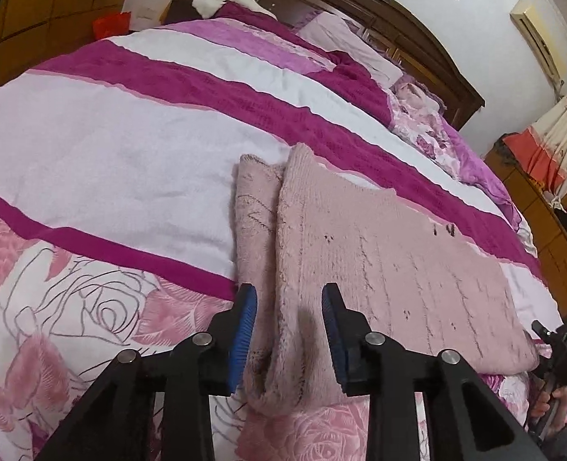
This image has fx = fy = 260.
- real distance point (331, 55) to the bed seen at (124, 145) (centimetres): 139
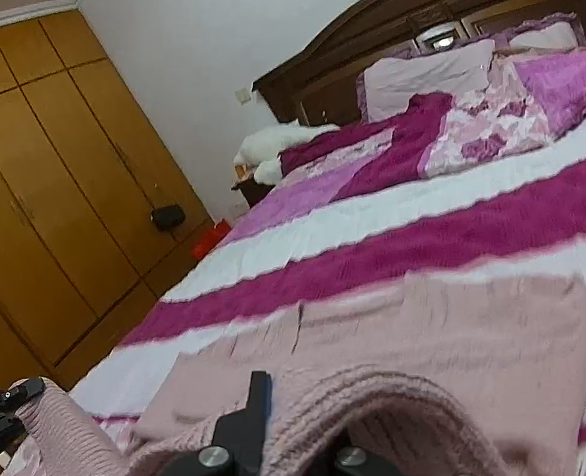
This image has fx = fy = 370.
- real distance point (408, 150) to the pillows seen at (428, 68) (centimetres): 93
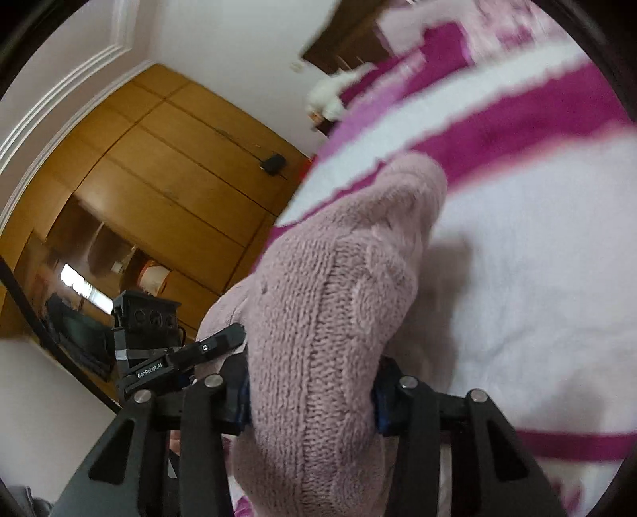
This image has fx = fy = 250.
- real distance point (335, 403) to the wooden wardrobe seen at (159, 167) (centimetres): 216
